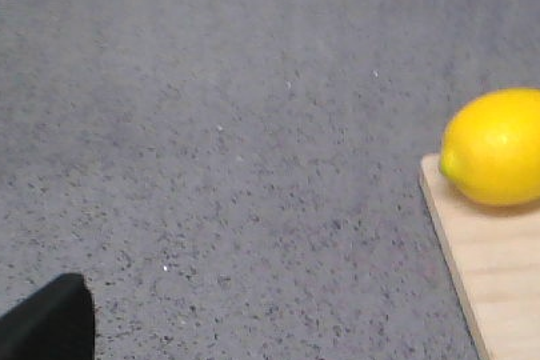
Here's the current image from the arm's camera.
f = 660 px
the lemon forward distance from tips along the tool axis: 234 mm
the lemon left-right relation to gripper: right
